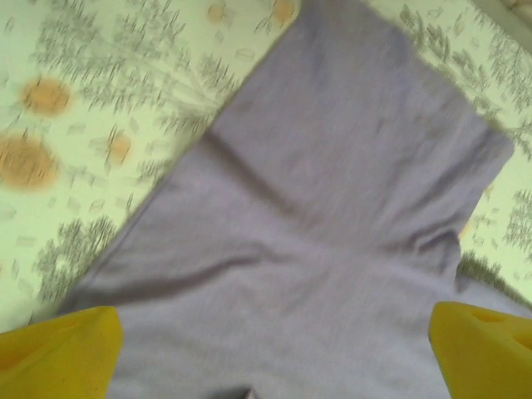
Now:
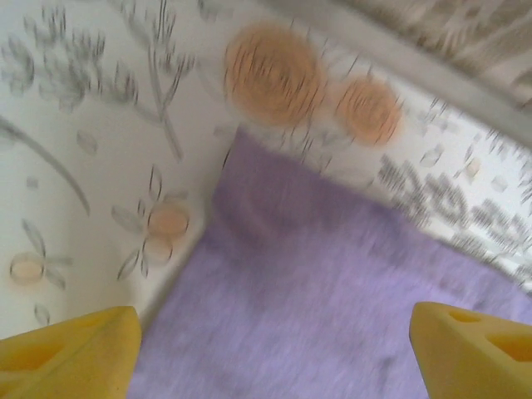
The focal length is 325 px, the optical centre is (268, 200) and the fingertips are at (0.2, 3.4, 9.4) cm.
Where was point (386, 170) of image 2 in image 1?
[404, 13]
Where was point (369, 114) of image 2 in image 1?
out of view
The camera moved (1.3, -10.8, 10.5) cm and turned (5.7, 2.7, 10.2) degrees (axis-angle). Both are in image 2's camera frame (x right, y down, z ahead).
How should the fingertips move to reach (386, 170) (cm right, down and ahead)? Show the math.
Same point in image 1: (404, 13)
Lens distortion: small
Corrected for the turn = (404, 13) rotated by (-5.7, -2.7, -10.2) degrees = (350, 38)
Parallax in y = 38 - 170 = -132 px
Pixels from centre = 38 - 200 = -162 px
Depth = (focal length · move down - pixels from centre · move ahead) / parallax = (325 · (-10.8) - (-162) · 10.5) / (-132) = (-3510 - (-1701)) / (-132) = -1809 / (-132) = 13.7 cm
Right of the camera = (x - centre x) · depth / focal length = (386 - 268) · 13.7 / 325 = 5.0 cm
Down from the camera = (y - centre y) · depth / focal length = (170 - 200) · 13.7 / 325 = -1.3 cm
From the fingertips = (right, down, depth) - fingertips = (5.0, -1.3, 13.7) - (0.2, 3.4, 9.4) = (4.8, -4.7, 4.3) cm
Between the fingers? no
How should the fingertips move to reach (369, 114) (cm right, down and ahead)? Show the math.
Same point in image 1: out of view, so can't triangulate
Depth by eye ≈ 13.1 cm
Right of the camera = (x - centre x) · depth / focal length = (369 - 268) · 13.1 / 325 = 4.1 cm
Down from the camera = (y - centre y) · depth / focal length = (114 - 200) · 13.1 / 325 = -3.5 cm
From the fingertips = (right, down, depth) - fingertips = (4.1, -3.5, 13.1) - (0.2, 3.4, 9.4) = (3.9, -6.9, 3.7) cm
Between the fingers? no
